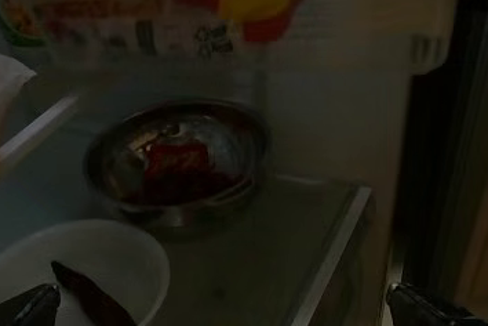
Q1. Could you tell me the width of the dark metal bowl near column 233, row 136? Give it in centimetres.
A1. About 16.9 cm, judging by the image.

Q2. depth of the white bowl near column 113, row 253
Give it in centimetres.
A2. That's 49.4 cm.

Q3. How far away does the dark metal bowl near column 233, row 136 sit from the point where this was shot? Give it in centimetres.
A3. Somewhere near 55.4 cm.

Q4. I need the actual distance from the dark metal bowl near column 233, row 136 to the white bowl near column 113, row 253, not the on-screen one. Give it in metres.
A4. Roughly 0.169 m in a straight line.

